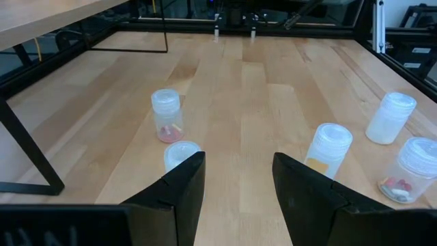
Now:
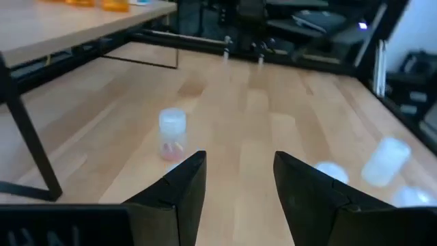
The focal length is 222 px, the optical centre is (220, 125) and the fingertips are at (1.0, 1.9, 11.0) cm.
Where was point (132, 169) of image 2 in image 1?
[132, 155]
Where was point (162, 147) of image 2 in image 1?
[160, 131]
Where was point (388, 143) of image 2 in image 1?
[392, 99]
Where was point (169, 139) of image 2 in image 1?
[166, 123]
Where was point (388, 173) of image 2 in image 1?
[394, 130]
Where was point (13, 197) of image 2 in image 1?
[15, 195]
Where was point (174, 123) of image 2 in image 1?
[169, 106]
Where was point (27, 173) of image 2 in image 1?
[28, 171]
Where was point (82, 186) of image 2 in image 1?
[83, 178]
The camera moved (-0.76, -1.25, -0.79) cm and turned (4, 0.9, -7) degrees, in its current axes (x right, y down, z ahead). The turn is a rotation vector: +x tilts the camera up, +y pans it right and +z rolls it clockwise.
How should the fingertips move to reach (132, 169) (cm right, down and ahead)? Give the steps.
In image 1: (132, 155)
Lens distortion: small
Without the rotation = (132, 155) rotated by (-4, -0.9, 7) degrees = (123, 160)
Disparity in x = 123 − 132 = -9 px, too small to triangulate
Depth ≈ 27.0 cm
Right of the camera = (x − centre x) × depth / focal length = (132 − 220) × 27.0 / 222 = -10.7 cm
Down from the camera = (y − centre y) × depth / focal length = (169 − 125) × 27.0 / 222 = 5.4 cm
From the fingertips = (right, down, depth) − fingertips = (-10.7, 5.4, 27.0) − (1.0, 1.9, 11.0) = (-11.7, 3.5, 16.0) cm
Between the fingers? no
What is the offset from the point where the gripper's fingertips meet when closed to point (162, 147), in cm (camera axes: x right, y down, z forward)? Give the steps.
In image 1: (160, 131)
Lens distortion: small
Without the rotation = (160, 131) rotated by (-4, -0.9, 7) degrees = (155, 139)
Disparity in y = 139 − 147 = -8 px, too small to triangulate
Depth ≈ 28.2 cm
Right of the camera = (x − centre x) × depth / focal length = (162 − 220) × 28.2 / 222 = -7.4 cm
Down from the camera = (y − centre y) × depth / focal length = (147 − 125) × 28.2 / 222 = 2.8 cm
From the fingertips = (right, down, depth) − fingertips = (-7.4, 2.8, 28.2) − (1.0, 1.9, 11.0) = (-8.4, 0.9, 17.2) cm
Between the fingers? no
